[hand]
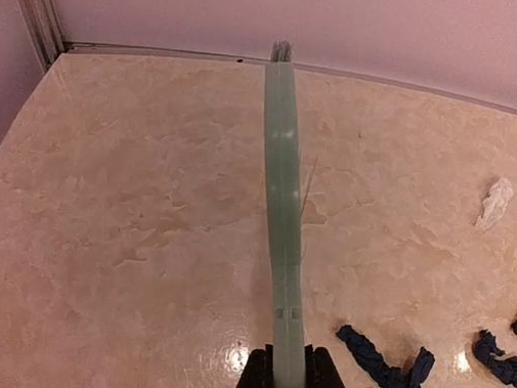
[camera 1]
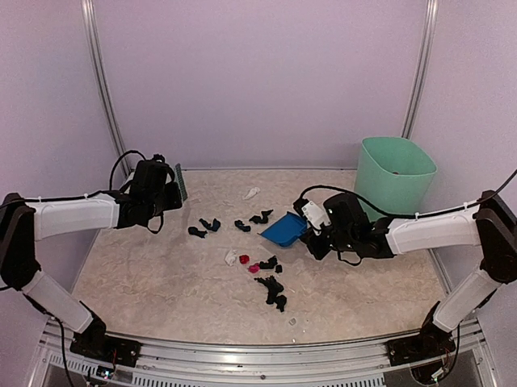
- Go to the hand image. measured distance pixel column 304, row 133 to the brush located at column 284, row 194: 26.3 centimeters
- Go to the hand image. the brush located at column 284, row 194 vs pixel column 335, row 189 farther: Pixel column 335, row 189
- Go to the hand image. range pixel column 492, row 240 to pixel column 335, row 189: 16.5 centimeters
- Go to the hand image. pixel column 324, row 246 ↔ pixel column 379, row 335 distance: 8.4 centimeters
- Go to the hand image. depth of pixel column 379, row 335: 25.0 centimeters
